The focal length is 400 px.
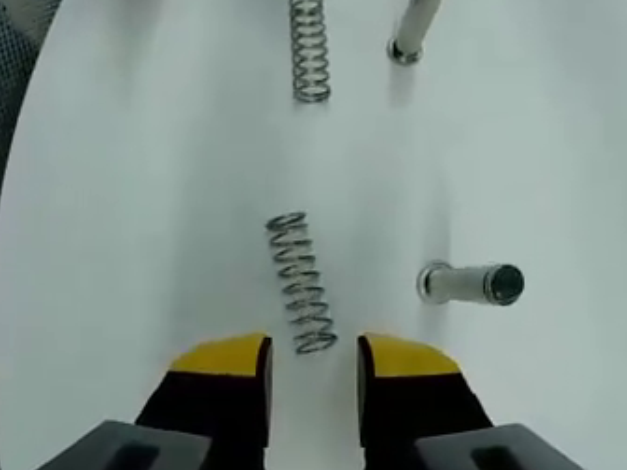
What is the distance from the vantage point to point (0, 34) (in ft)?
0.529

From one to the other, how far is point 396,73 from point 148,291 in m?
0.139

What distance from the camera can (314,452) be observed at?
0.140 m

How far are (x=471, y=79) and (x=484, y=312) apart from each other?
10.3 centimetres

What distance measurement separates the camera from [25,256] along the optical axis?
14.8 centimetres

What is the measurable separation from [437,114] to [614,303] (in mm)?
128

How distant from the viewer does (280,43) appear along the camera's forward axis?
0.527 feet

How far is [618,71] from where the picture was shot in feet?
0.544

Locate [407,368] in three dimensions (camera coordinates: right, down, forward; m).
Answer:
(0.022, 0.032, 0.089)

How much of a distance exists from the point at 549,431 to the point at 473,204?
0.114 m

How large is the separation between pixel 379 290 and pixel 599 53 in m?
0.186

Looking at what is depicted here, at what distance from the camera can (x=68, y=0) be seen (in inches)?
6.50

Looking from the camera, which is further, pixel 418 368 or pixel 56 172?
pixel 56 172

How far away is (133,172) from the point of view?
153 millimetres

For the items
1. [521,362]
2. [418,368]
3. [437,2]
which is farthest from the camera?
[521,362]

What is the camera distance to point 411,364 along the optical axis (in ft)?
0.296

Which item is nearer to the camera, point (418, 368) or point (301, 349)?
point (418, 368)

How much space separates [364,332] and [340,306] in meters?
0.014

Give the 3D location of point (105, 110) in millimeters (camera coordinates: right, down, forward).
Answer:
(-95, -54, 156)

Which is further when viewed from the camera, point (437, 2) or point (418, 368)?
point (437, 2)

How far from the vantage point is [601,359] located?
0.146m

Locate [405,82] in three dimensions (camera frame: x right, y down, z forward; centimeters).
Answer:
(4.1, -6.5, 15.9)

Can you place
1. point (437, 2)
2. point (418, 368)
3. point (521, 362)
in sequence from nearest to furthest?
point (418, 368), point (437, 2), point (521, 362)
